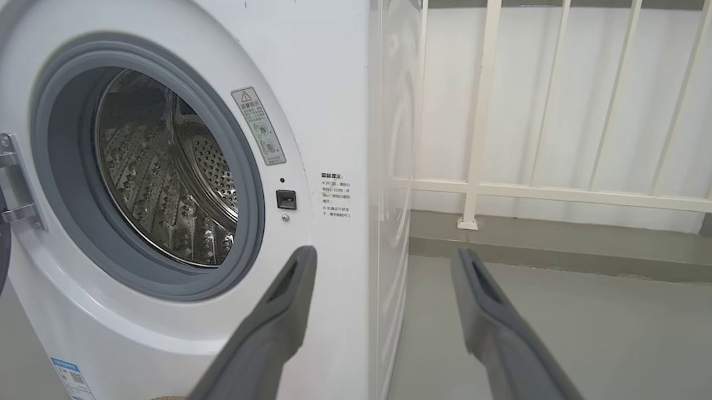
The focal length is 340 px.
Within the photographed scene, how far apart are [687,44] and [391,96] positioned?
1114 mm

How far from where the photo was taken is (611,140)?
1028mm

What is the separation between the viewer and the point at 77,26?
0.357 meters

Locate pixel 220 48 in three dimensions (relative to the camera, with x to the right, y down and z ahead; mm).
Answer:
(-130, -145, 327)

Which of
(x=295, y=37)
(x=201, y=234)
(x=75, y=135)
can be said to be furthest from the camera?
(x=201, y=234)

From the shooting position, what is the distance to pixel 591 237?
43.21 inches

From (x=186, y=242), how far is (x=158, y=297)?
21.9cm

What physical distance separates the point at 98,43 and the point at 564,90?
1.133m

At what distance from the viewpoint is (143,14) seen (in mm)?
333

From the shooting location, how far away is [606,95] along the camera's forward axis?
0.989 m

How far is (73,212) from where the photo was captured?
18.62 inches

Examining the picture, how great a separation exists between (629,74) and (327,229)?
3.689 feet

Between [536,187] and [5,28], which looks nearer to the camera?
[5,28]

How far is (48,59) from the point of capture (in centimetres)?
38.3

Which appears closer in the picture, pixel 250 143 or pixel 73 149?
pixel 250 143

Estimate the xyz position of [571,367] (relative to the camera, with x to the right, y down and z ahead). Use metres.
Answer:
(0.453, 0.355, 0.687)

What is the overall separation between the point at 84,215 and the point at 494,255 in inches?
40.57

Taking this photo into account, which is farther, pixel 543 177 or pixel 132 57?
pixel 543 177

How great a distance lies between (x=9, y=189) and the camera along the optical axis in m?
0.449

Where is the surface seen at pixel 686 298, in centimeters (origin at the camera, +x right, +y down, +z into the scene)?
(91.7, 27.5, 87.3)

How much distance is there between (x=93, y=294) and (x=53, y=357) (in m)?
0.196

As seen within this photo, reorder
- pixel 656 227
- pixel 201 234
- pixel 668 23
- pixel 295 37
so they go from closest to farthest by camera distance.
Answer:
pixel 295 37
pixel 201 234
pixel 668 23
pixel 656 227

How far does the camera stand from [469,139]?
1.114 meters
